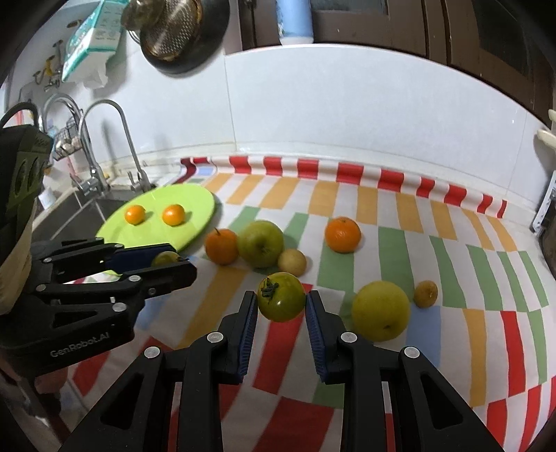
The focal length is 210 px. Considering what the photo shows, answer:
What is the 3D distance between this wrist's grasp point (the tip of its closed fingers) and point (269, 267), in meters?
0.096

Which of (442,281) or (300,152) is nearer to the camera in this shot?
(442,281)

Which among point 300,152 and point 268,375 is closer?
point 268,375

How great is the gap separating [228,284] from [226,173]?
0.938 feet

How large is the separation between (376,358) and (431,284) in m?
0.147

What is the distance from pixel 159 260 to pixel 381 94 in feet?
1.202

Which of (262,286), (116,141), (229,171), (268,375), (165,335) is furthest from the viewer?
(116,141)

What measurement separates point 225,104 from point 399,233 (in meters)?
0.377

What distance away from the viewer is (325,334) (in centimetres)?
8.0

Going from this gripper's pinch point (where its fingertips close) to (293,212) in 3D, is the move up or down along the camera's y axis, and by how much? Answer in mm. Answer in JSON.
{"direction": "up", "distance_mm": 75}

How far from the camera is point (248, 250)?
20.7 cm

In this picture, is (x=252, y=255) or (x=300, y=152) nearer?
(x=252, y=255)

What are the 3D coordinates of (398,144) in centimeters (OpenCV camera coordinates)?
(19.9, -16.1, 30.0)

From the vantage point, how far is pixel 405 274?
20.5 cm

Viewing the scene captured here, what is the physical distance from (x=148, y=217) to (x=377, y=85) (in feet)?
1.424

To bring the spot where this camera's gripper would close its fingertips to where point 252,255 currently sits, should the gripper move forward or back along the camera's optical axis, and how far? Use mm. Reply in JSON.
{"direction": "forward", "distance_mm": 78}

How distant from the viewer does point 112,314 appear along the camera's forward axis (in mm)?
65

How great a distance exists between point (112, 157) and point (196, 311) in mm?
704

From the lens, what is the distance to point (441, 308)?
16.6cm

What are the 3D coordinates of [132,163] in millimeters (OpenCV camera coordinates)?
(-449, -229, 505)

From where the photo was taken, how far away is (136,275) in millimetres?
101

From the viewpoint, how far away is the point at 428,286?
6.41 inches

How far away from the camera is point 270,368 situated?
0.484 ft

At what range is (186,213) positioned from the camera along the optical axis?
310mm

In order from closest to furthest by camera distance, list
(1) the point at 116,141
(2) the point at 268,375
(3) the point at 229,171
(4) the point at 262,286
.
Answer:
1. (4) the point at 262,286
2. (2) the point at 268,375
3. (3) the point at 229,171
4. (1) the point at 116,141

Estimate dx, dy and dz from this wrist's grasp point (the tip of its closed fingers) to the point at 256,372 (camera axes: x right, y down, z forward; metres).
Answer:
(-0.020, 0.068, 0.016)

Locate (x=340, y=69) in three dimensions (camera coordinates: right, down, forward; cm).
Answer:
(9.2, -26.6, 24.9)
